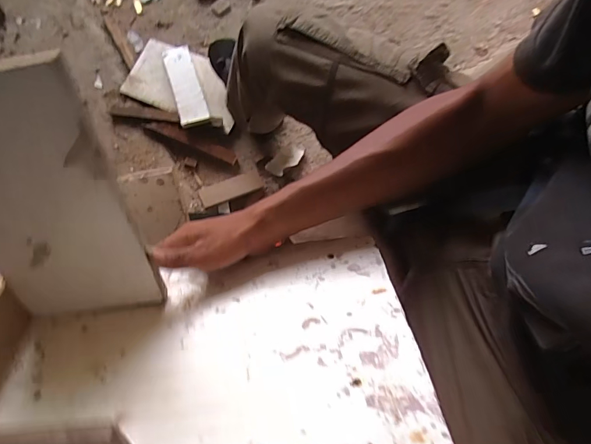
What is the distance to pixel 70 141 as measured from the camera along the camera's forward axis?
28.5 centimetres

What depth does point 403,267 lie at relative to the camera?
50.6 centimetres

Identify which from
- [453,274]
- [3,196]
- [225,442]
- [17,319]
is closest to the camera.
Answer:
[225,442]

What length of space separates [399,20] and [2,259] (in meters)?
1.212

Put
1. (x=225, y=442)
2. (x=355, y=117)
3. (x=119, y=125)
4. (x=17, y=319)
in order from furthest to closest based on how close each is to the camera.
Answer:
(x=119, y=125) → (x=355, y=117) → (x=17, y=319) → (x=225, y=442)

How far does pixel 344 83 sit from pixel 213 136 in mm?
598

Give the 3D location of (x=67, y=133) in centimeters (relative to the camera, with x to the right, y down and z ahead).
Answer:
(-17.3, -6.7, 28.0)

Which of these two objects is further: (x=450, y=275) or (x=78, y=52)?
(x=78, y=52)

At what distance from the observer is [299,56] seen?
1.720 feet

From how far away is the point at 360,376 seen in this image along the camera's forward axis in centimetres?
33.1

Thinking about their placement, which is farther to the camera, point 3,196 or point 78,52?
point 78,52

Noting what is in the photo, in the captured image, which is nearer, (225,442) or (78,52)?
(225,442)

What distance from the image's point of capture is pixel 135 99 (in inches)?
41.14

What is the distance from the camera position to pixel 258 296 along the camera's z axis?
15.83 inches

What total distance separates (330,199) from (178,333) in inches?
8.04

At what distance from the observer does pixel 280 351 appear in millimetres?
351

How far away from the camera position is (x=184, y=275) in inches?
16.71

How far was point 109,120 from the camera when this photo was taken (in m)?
1.005

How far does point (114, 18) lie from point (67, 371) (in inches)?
44.47

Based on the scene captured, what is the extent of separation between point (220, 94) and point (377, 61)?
2.024 ft

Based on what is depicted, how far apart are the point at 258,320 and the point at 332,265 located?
0.100 meters

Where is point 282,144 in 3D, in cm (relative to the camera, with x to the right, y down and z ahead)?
(-4.3, -20.2, 106.2)

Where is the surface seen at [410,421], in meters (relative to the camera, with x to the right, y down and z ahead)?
(0.080, 0.145, 0.302)
